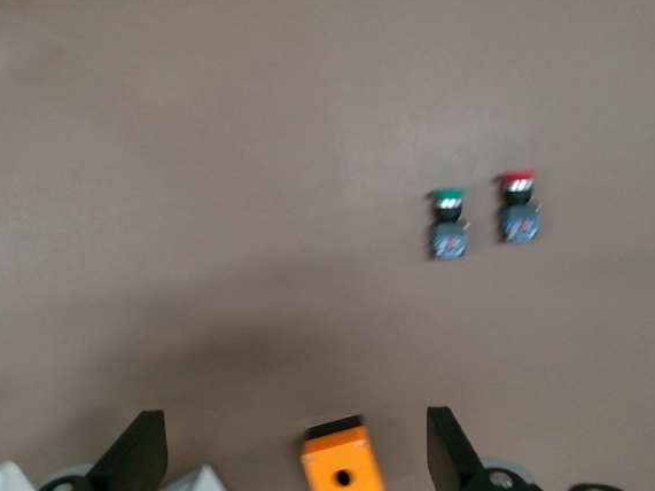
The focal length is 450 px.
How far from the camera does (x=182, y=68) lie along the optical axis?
52.6cm

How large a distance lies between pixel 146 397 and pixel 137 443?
50.1cm

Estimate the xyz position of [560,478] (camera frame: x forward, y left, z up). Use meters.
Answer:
(0.556, -0.297, -0.298)

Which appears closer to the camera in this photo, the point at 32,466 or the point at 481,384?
the point at 481,384

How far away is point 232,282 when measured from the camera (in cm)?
55.0

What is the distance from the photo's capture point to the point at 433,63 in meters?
0.51

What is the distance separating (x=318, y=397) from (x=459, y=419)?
180 mm

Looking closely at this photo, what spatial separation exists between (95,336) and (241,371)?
0.635 ft

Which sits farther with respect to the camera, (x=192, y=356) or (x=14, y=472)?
(x=192, y=356)

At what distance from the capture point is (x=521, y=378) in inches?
21.44

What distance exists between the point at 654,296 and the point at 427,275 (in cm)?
27.2

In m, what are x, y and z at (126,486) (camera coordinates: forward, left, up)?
(0.118, 0.055, -0.066)

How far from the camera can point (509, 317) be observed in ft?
1.76

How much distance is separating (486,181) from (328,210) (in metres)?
0.19

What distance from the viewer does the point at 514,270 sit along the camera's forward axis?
1.744 feet

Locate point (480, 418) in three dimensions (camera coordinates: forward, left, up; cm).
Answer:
(55.2, -19.2, -21.7)

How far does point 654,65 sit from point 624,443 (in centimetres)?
45.3

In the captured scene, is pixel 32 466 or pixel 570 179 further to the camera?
pixel 32 466

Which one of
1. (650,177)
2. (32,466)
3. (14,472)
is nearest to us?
(14,472)

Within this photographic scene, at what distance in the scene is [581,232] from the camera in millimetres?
523

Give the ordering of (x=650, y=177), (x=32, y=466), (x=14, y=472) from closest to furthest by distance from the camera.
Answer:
(x=14, y=472) < (x=650, y=177) < (x=32, y=466)

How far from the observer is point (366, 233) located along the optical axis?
0.54 metres

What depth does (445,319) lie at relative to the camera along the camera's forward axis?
542 millimetres
